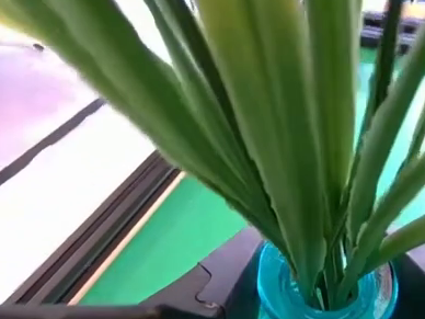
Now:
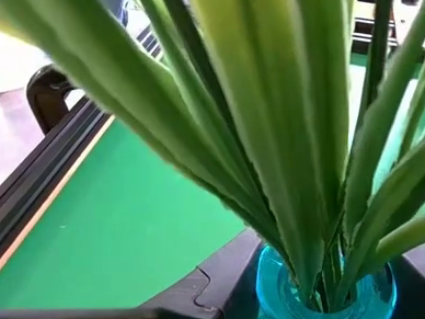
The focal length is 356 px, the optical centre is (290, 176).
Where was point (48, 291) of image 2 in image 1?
[177, 255]
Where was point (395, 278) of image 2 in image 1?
on the gripper
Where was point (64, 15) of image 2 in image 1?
moved
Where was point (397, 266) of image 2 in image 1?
on the gripper
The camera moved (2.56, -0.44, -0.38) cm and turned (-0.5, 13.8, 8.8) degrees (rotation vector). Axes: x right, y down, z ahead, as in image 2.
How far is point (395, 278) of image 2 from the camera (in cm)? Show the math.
Same point in image 1: it moves with the camera, so can't triangulate
Estimated depth ~ 8.4 cm
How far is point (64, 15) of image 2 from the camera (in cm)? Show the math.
Same point in image 1: it moved, so can't triangulate
Estimated depth ~ 4.9 cm
